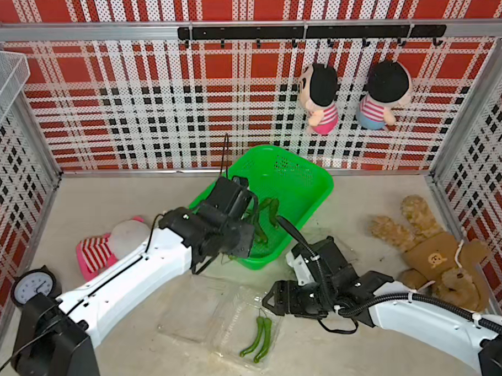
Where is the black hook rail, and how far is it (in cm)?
(294, 35), 90.4 cm
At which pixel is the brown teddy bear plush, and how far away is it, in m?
(444, 266), 0.933 m
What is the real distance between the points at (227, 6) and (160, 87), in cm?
27.7
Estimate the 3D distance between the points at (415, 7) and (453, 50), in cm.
16.6
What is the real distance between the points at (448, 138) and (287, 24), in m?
0.601
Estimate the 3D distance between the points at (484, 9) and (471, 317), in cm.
75.9
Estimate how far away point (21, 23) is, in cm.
90.8
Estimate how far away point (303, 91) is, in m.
0.957
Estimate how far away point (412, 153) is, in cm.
123.7
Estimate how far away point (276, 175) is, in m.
1.208
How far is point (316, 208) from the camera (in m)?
1.060
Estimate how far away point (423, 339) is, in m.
0.552
